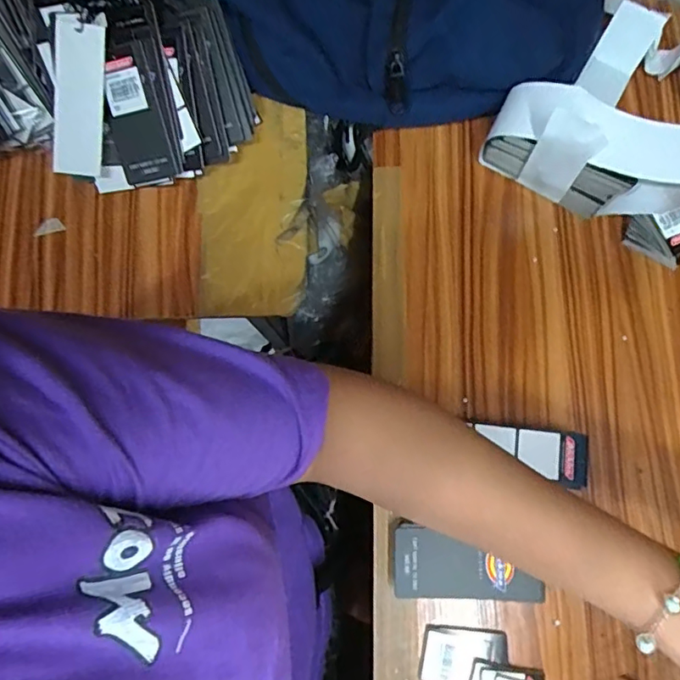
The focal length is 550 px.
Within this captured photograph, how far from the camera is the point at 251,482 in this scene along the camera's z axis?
287 mm

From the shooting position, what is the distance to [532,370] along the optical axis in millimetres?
453

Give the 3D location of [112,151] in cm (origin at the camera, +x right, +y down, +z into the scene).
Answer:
(-19.7, -16.4, 48.3)

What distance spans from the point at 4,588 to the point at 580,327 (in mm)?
429

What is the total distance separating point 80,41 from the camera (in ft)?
1.53

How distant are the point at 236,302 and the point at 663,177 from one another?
1.149 ft

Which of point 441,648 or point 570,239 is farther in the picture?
point 570,239

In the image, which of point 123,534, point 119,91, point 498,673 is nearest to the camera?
point 123,534

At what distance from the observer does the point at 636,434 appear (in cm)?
44.1

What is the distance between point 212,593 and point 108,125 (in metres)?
0.41

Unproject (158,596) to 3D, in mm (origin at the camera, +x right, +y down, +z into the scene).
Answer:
(-73, 104, 226)

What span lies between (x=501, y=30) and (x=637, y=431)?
1.137 ft

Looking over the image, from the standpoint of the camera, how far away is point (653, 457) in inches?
17.20

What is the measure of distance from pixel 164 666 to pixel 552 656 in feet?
1.03

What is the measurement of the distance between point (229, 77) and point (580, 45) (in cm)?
31.0

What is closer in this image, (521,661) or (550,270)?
(521,661)

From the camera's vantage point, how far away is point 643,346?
1.485ft

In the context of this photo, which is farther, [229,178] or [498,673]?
[229,178]

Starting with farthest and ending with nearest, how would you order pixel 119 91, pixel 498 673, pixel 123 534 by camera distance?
pixel 119 91
pixel 498 673
pixel 123 534

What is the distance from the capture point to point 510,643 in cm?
41.3

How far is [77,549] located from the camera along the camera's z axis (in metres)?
0.20

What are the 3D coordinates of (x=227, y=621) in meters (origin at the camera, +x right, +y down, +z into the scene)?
(-0.050, 0.126, 0.249)

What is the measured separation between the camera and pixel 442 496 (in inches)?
11.36
